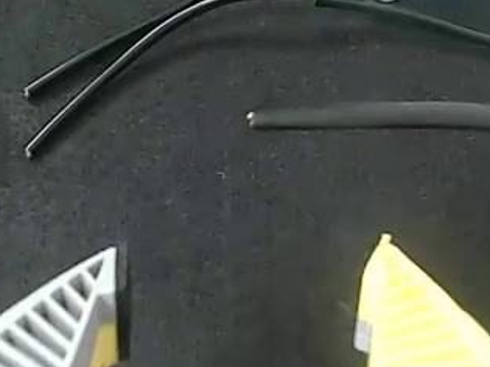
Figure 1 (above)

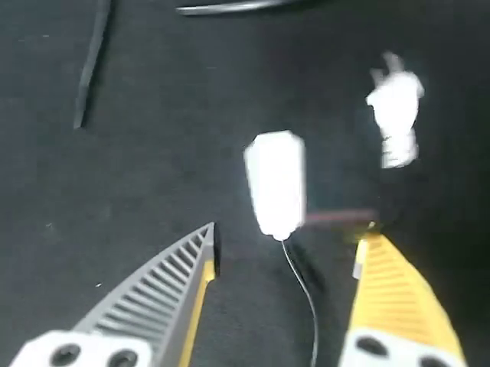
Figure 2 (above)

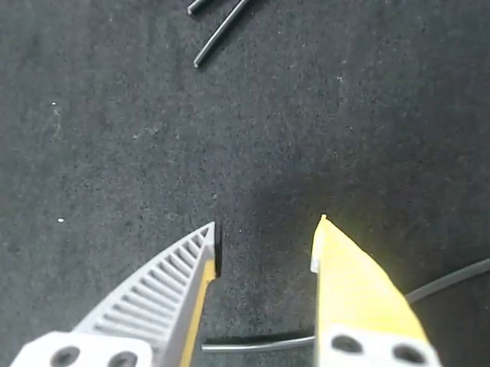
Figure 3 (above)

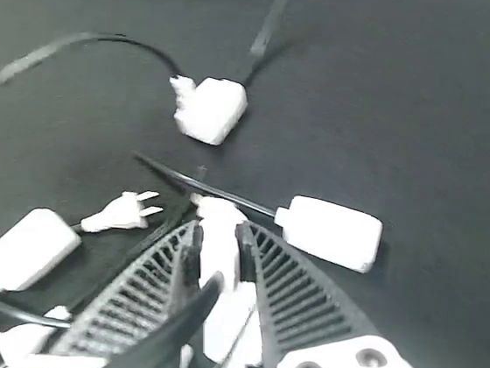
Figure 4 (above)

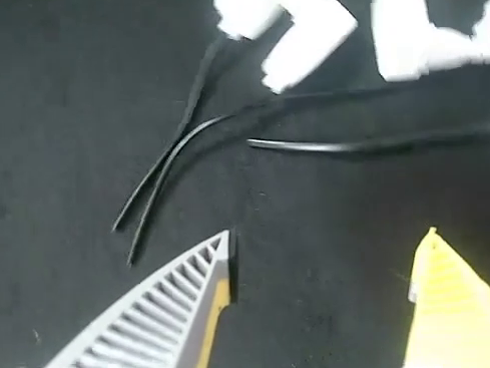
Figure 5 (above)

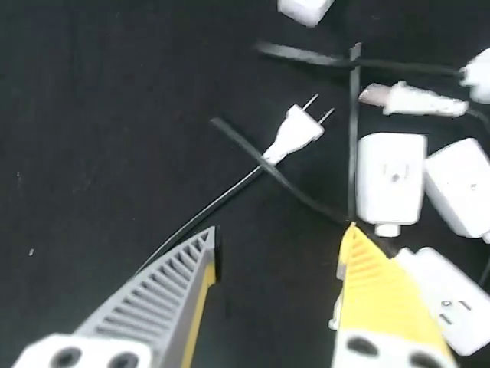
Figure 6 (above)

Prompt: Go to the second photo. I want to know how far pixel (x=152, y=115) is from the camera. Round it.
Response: I'd estimate 20 cm.

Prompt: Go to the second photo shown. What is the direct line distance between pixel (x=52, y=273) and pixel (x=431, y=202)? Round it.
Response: Somewhere around 24 cm.

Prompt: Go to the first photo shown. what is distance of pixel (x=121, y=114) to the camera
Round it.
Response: It's 22 cm away.

